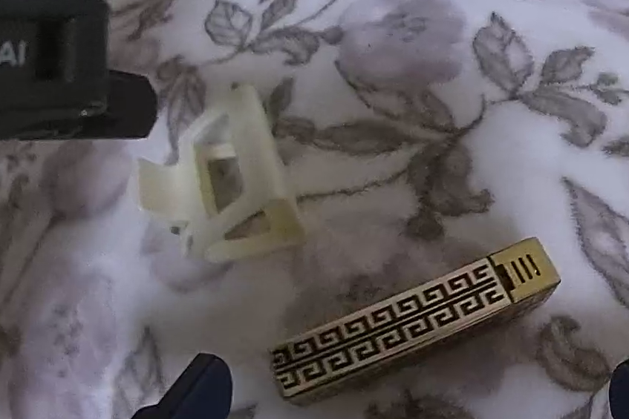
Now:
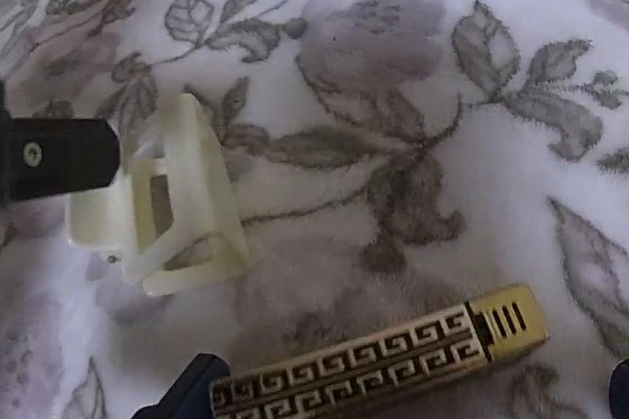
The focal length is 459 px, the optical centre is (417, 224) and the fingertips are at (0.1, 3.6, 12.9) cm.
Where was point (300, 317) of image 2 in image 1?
[352, 278]
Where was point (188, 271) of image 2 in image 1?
[247, 240]
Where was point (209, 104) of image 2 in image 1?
[257, 100]
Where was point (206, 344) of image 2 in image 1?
[262, 307]
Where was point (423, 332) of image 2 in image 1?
[455, 283]
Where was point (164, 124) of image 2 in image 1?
[222, 108]
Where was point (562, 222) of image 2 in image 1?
[575, 197]
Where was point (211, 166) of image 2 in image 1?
[273, 144]
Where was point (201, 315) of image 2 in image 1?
[259, 280]
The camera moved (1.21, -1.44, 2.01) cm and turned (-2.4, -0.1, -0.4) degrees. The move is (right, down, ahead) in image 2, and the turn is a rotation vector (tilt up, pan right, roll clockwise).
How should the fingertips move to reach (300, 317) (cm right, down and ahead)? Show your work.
Match in image 1: (352, 278)
Lens distortion: small
Corrected for the turn = (352, 278) rotated by (2.4, 0.1, 0.4) degrees = (353, 258)
Shift in y = 258 - 317 = -59 px
Pixels from centre = 258 - 224 = 34 px
Depth = (focal length × move down - pixels from centre × move ahead) / shift = (459 × (-1.44) - 34 × 2.01) / (-59) = (-660.96 - 68.34) / (-59) = -729.3 / (-59) = 12.4 cm
Right of the camera ≈ -3.3 cm
Down from the camera ≈ 2.6 cm
Offset = (right, down, depth) - fingertips = (-3.3, 2.6, 12.4) - (0.1, 3.6, 12.9) = (-3.4, -1.0, -0.5) cm
Would closing now pinch that exact spot? maybe
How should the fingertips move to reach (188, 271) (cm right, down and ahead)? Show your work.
Match in image 1: (247, 240)
Lens distortion: too large to triangulate
Estimated depth ≈ 11.8 cm
Right of the camera ≈ -6.5 cm
Down from the camera ≈ 1.3 cm
Offset = (right, down, depth) - fingertips = (-6.5, 1.3, 11.8) - (0.1, 3.6, 12.9) = (-6.6, -2.3, -1.1) cm
Would closing now pinch that exact spot? no
